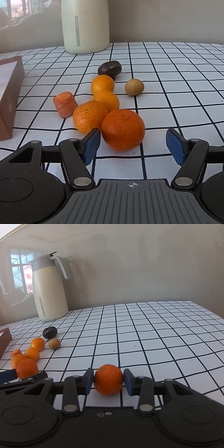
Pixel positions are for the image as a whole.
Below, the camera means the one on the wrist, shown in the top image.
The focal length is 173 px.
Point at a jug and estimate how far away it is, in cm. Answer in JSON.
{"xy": [85, 9], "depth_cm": 37.4}
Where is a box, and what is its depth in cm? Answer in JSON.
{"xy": [7, 101], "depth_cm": 17.5}
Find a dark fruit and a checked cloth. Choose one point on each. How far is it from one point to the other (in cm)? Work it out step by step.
Dark fruit: at (110, 69), depth ≈ 28.0 cm
Checked cloth: at (202, 78), depth ≈ 30.4 cm
Difference in the image plane ≈ 16.9 cm
Depth difference = 30.4 - 28.0 = 2.4 cm
Straight-line distance = √(difference in the image plane² + depth difference²) = √(16.9² + 2.4²) = 17.1 cm
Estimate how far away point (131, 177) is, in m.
0.136
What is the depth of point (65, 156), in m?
0.077
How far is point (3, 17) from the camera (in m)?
0.469
